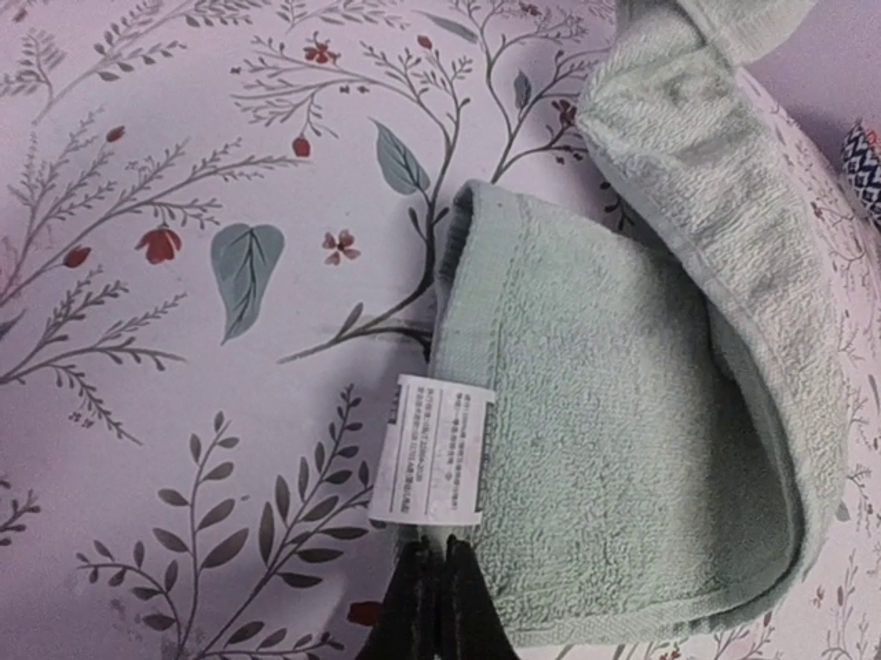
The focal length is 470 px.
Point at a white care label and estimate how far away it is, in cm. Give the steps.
Location: (427, 484)
Endpoints: (423, 523), (443, 380)
Span in pixels = √((443 − 423)² + (523 − 380)²) = 144 px
Physical span ≈ 3.0 cm
Depth = focal length × physical span / span in pixels = 470 × 3.0 / 144 = 9.8 cm
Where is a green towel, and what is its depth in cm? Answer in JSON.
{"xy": [665, 470], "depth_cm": 12.2}
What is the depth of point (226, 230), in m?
0.12
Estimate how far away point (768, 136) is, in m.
0.13
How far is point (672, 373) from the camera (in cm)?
13.4
